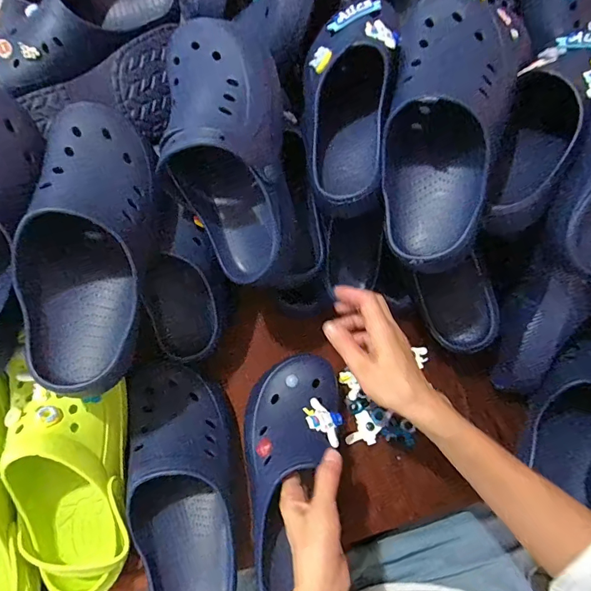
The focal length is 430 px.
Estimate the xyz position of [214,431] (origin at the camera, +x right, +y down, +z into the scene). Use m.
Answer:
(-0.094, 0.157, 0.491)

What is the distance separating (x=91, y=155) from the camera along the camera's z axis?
1.401ft

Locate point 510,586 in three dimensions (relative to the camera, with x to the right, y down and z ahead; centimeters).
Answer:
(28.2, 38.2, 56.0)

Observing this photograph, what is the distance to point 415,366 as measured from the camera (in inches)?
16.00

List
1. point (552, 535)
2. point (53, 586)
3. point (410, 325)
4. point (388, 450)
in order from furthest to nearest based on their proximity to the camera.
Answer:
point (410, 325) > point (388, 450) > point (53, 586) > point (552, 535)

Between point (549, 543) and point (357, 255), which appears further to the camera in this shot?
point (357, 255)

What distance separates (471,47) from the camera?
435 mm

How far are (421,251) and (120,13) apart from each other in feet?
1.76

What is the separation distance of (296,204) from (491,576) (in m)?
0.55

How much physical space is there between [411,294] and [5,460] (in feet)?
1.66

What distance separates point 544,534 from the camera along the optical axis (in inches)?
14.84

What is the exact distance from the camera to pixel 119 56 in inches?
21.22

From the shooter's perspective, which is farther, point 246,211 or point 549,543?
point 246,211

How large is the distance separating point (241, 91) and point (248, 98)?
1.2 cm

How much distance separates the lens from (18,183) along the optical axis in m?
0.40

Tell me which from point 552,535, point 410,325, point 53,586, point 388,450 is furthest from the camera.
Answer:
point 410,325

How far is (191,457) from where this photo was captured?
0.46 m

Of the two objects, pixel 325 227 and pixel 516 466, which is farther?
pixel 325 227

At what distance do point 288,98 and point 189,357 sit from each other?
1.149 ft

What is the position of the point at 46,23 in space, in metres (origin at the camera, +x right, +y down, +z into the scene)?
(-0.307, -0.336, 0.528)

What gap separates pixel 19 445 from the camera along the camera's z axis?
41.5 centimetres

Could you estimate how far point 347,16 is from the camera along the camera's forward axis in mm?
519

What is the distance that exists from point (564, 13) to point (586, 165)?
1.095 feet
